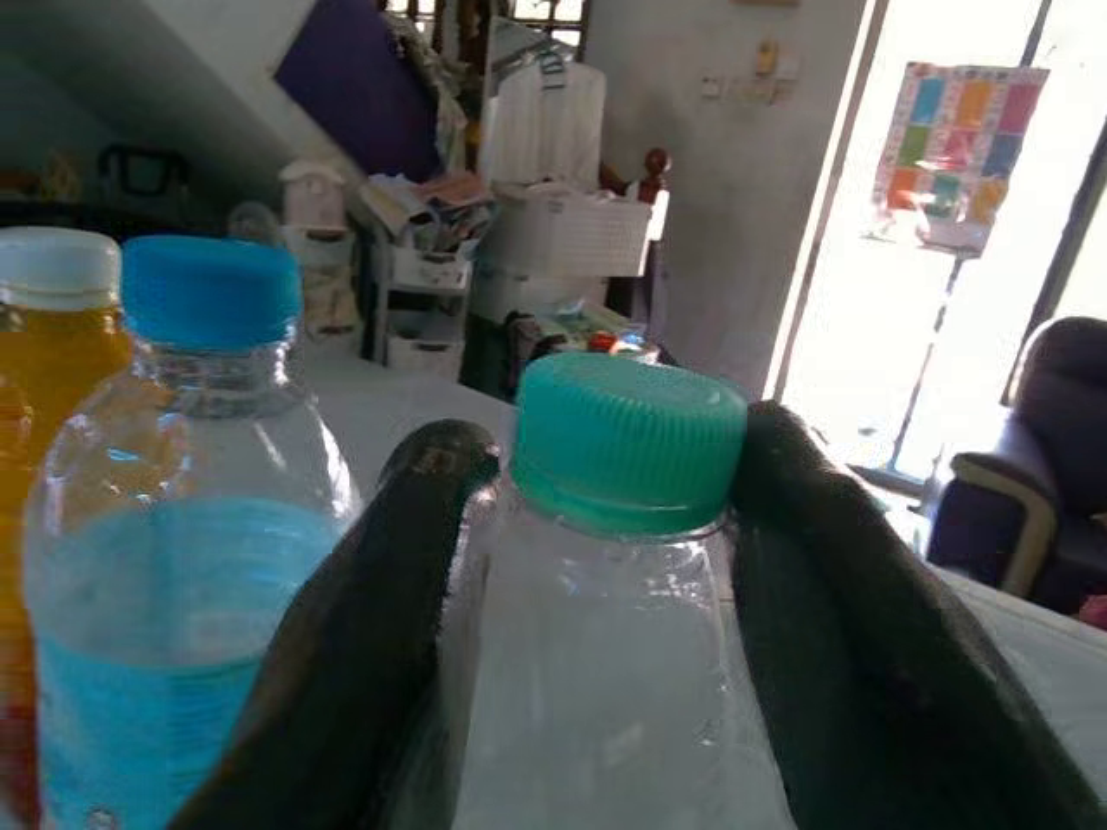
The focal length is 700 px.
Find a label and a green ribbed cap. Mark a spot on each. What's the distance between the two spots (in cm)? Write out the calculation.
Label: at (132, 735), depth ≈ 13.5 cm
Green ribbed cap: at (628, 448), depth ≈ 8.5 cm
Difference across the image ≈ 10.8 cm
Depth difference = 13.5 - 8.5 = 5.0 cm
Total distance = sqrt(difference across the image^2 + depth difference^2) = sqrt(10.8^2 + 5.0^2) = 11.9 cm
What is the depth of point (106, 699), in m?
0.133
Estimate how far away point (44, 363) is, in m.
0.196
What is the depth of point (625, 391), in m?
0.089
